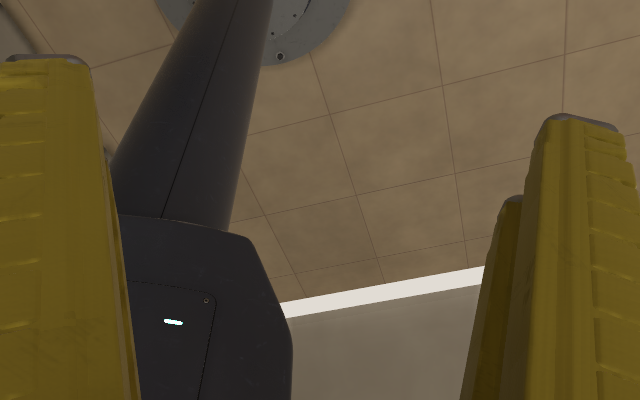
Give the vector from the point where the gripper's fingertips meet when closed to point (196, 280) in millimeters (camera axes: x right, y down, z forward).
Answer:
(-91, 75, 216)

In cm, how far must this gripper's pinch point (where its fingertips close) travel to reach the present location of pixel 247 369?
22.9

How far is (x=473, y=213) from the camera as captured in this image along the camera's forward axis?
6.098ft

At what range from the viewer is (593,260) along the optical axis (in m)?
0.089

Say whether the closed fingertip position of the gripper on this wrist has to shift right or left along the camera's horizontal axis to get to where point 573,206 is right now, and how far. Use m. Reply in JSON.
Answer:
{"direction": "right", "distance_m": 0.054}

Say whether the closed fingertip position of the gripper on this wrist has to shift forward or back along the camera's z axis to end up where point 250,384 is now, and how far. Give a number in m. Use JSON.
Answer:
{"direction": "forward", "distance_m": 0.176}

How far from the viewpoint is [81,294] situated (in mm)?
71

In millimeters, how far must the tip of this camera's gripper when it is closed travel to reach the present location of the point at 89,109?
63

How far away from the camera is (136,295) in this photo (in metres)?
0.339

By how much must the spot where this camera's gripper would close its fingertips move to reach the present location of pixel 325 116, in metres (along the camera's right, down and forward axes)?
(0.019, -0.255, 1.427)

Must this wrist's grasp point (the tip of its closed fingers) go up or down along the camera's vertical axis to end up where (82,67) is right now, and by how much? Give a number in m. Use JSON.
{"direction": "up", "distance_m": 0.018}

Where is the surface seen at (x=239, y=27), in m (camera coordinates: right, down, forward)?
(-0.132, -0.283, 0.796)

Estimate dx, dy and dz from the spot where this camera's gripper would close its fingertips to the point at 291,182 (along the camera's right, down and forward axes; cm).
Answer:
(-10.2, -4.8, 161.1)

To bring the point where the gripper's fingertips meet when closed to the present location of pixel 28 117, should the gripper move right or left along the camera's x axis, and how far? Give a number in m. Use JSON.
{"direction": "left", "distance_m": 0.059}

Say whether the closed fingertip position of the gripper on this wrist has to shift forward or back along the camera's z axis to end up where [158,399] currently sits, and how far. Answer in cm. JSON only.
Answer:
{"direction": "forward", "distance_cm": 14.5}

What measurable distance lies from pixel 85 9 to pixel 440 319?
67.69 inches

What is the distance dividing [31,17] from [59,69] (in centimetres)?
152.4

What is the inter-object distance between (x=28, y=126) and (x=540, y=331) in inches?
4.04

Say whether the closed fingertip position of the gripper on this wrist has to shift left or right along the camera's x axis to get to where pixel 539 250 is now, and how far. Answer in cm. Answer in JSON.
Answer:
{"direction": "right", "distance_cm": 4.2}

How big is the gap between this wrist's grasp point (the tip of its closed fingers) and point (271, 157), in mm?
1551
